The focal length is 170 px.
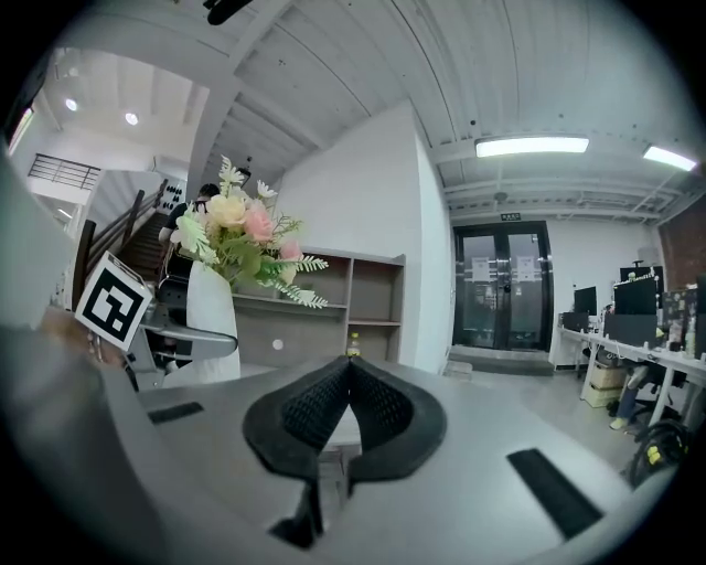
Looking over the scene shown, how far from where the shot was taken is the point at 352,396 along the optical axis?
9.7cm

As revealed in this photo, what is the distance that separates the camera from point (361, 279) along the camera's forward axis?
0.87 metres

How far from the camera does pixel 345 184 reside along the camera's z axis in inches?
54.30

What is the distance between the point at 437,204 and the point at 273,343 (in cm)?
182.2

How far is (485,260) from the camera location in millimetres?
2814

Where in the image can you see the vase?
(210, 320)

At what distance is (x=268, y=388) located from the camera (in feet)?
0.21

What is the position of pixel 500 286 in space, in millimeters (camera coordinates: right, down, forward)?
(2810, 173, 2597)

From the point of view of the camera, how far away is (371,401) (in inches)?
3.18

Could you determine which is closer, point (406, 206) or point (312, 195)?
point (406, 206)

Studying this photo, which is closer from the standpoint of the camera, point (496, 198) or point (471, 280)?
point (496, 198)

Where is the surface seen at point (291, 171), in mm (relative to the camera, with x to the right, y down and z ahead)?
(-921, -1565, 2136)

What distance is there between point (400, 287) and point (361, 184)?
0.96 metres

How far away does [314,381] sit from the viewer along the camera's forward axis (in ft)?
0.24

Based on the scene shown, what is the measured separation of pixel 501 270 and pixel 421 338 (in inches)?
118.37

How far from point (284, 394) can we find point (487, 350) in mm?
3796

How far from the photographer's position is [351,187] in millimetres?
1335

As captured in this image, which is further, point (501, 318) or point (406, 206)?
point (501, 318)
